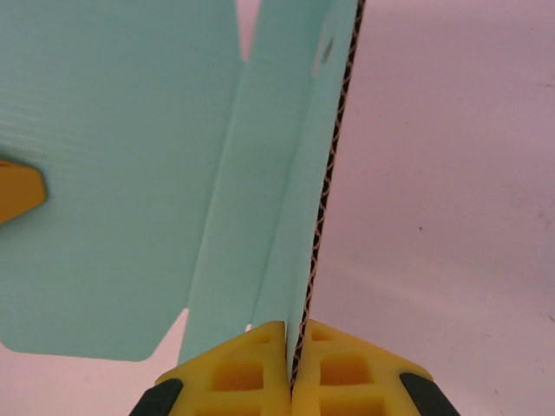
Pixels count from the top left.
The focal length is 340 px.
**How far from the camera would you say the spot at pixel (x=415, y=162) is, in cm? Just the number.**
29.5

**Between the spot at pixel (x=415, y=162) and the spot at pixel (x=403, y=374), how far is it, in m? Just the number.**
0.261

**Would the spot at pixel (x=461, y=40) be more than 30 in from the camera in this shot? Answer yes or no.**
no

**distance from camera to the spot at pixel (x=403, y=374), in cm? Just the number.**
6.2

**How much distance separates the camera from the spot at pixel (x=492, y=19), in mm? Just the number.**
324

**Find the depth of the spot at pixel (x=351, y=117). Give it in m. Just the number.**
0.331

